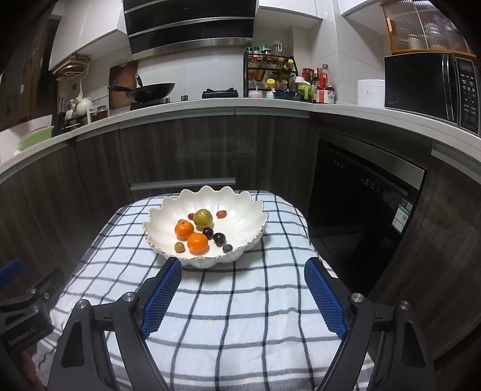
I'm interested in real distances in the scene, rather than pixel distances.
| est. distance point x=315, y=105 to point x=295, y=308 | 807 millimetres. |
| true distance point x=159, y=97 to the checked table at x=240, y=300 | 1124 millimetres. |
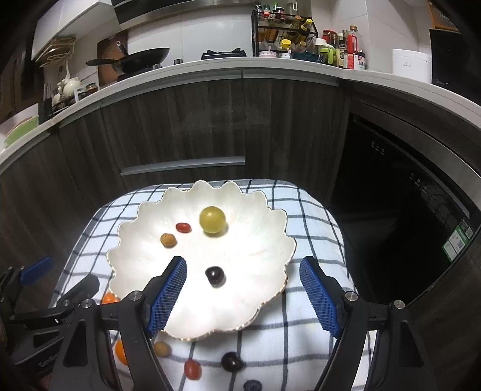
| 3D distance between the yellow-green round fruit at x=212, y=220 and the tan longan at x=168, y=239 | 87 millimetres. |
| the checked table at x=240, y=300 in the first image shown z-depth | 285 millimetres. |
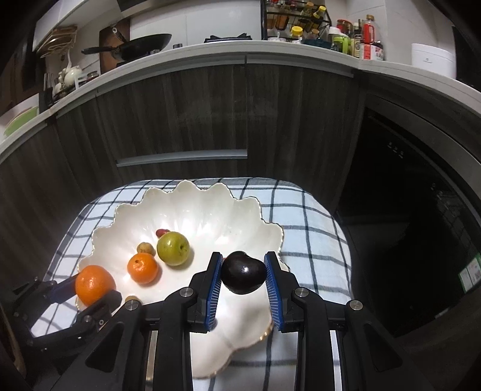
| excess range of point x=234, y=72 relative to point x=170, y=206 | 159 millimetres. |
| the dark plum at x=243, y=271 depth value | 104 millimetres. |
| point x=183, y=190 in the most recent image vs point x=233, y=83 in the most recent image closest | Point x=183, y=190 in the most recent image. |
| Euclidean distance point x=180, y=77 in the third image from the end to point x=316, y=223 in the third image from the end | 1336 millimetres. |
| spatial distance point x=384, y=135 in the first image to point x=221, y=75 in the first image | 1170 millimetres. |
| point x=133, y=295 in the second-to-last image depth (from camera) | 70 millimetres. |
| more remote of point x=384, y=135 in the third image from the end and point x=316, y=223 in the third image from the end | Point x=316, y=223 in the third image from the end. |
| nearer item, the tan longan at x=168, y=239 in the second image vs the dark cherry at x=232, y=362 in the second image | The dark cherry. |
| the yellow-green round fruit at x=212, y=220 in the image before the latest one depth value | 315 millimetres. |
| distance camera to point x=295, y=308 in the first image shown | 259 millimetres. |
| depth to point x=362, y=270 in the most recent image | 537 millimetres. |
